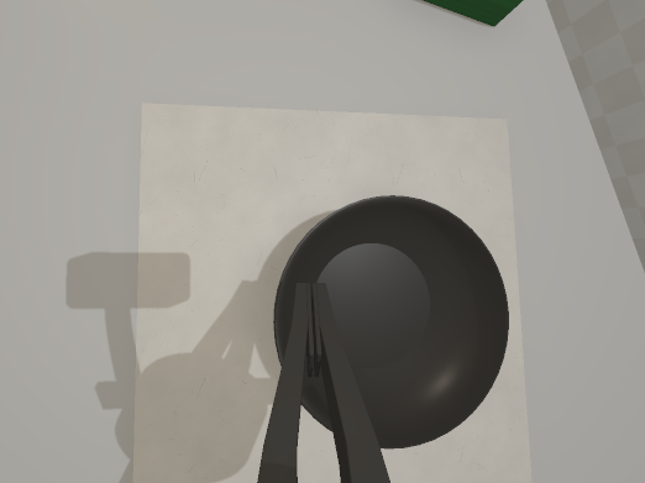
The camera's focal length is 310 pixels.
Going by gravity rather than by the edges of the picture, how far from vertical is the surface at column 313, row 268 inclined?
approximately 59°
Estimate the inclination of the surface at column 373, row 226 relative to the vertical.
approximately 55°
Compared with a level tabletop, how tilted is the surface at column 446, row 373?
approximately 49°
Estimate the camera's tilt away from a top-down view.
approximately 12°
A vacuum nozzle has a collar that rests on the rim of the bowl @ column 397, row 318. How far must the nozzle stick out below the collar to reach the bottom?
approximately 42 millimetres
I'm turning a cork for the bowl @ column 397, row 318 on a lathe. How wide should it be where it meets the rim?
approximately 154 millimetres
